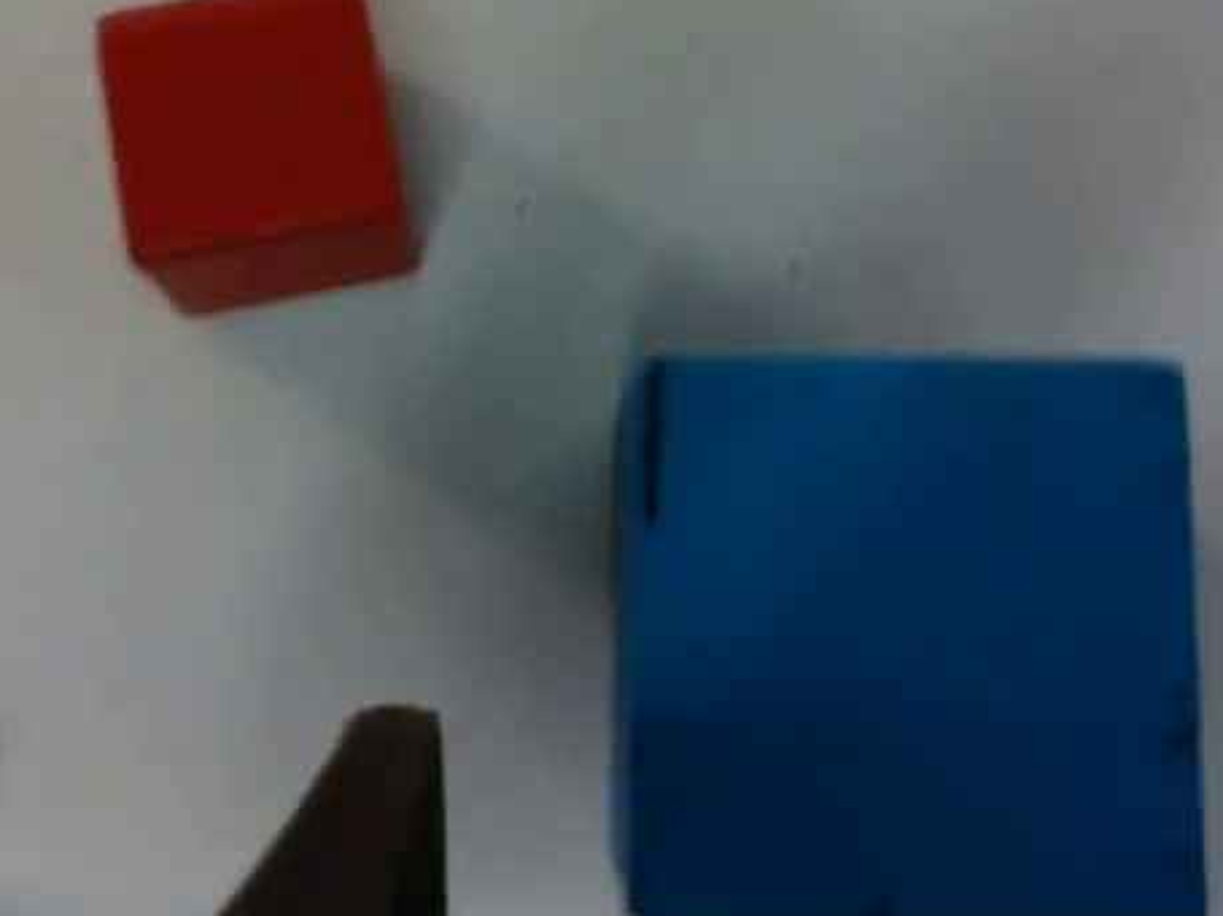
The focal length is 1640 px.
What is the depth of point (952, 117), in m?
0.202
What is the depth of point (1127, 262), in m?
0.199
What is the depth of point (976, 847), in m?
0.140
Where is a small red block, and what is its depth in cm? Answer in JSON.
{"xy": [249, 111], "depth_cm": 17.3}
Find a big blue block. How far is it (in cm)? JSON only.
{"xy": [906, 618], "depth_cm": 14.4}
